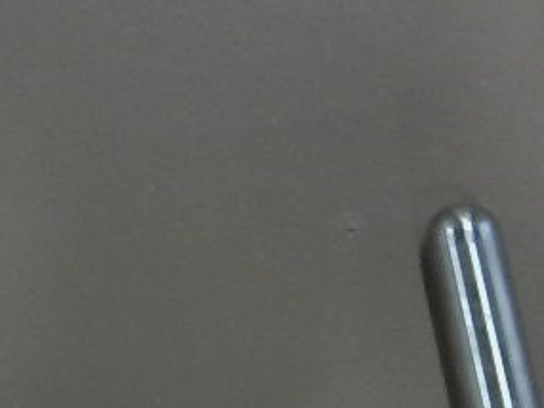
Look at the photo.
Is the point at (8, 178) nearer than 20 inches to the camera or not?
yes
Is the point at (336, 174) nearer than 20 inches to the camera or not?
yes
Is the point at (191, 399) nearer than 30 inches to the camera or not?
yes
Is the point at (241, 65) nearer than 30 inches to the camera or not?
yes
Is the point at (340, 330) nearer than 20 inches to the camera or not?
yes
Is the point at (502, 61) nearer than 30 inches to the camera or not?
yes
